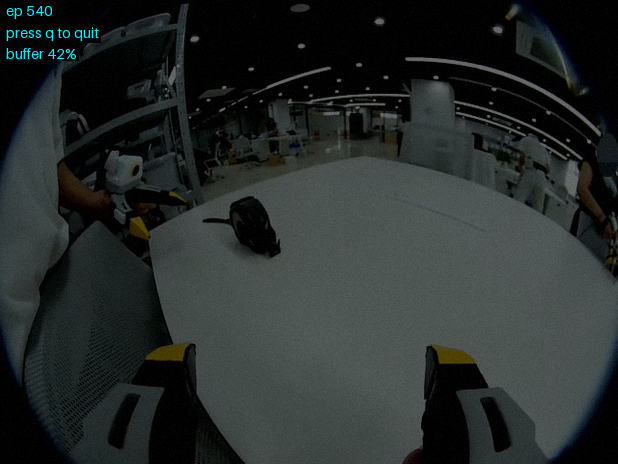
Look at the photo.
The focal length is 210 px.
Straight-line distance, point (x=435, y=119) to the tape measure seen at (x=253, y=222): 187.1 inches.
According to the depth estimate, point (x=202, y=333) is 8.0 inches from the camera.
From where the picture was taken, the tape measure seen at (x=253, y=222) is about 12.5 inches away.
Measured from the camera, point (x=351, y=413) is 5.1 inches away.
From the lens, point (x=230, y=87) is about 158.6 inches away.
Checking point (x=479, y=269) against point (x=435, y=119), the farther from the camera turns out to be point (x=435, y=119).
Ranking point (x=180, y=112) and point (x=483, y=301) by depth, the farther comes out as point (x=180, y=112).
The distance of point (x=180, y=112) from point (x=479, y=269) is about 50.2 inches.
